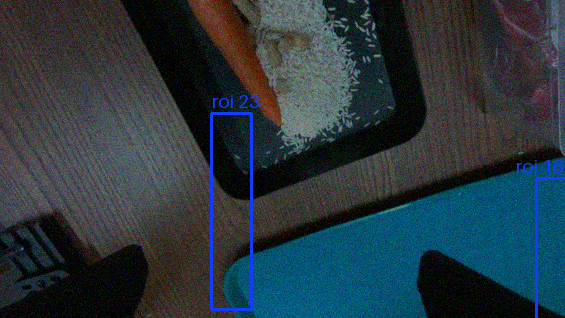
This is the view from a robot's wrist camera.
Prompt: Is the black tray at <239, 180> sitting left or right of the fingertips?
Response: left

